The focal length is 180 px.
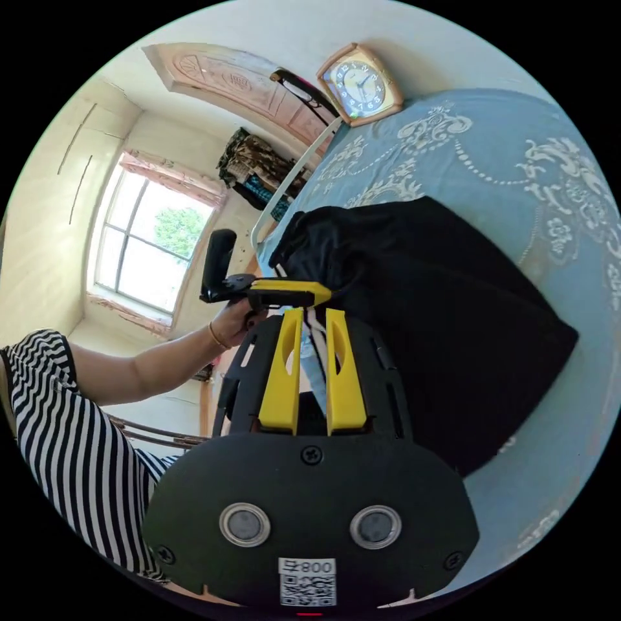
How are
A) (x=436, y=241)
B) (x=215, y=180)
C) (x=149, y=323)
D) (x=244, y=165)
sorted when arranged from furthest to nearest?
1. (x=149, y=323)
2. (x=215, y=180)
3. (x=244, y=165)
4. (x=436, y=241)

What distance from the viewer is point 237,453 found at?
0.140 ft

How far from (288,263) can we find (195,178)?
3047 mm

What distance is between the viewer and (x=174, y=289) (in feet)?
10.140

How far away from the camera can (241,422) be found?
0.189ft

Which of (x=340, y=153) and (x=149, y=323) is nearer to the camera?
(x=340, y=153)

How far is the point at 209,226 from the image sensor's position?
262.4cm

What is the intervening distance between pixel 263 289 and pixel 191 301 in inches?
146.77

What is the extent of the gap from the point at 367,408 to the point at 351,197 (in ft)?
1.779

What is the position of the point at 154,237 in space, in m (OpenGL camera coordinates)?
(-2.885, 1.445, -2.439)

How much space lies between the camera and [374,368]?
0.078m

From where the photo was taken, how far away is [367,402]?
2.55 inches

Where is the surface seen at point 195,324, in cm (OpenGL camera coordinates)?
(-242.2, -20.0, -339.4)

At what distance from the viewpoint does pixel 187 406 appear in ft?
9.208

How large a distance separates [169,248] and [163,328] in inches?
64.77

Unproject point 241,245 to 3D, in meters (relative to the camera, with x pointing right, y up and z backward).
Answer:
(-1.229, 1.257, -3.017)

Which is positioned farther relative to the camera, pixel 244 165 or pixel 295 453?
pixel 244 165

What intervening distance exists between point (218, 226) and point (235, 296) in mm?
3170

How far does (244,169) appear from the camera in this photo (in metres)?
1.661

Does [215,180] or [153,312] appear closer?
[215,180]

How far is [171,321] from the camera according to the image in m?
3.140

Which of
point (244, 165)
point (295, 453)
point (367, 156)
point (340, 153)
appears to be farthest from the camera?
point (244, 165)

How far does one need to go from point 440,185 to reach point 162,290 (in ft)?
14.158
